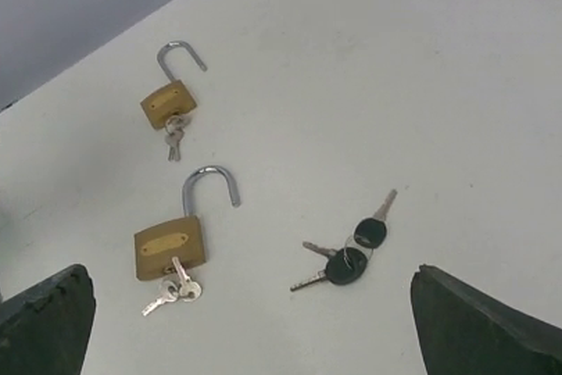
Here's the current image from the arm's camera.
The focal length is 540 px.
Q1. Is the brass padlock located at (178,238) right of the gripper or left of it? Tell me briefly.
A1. For the brass padlock located at (178,238), it's left.

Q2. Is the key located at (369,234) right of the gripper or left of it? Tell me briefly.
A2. For the key located at (369,234), it's right.

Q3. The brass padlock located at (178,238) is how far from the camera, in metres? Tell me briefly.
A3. Roughly 0.519 m from the viewpoint.

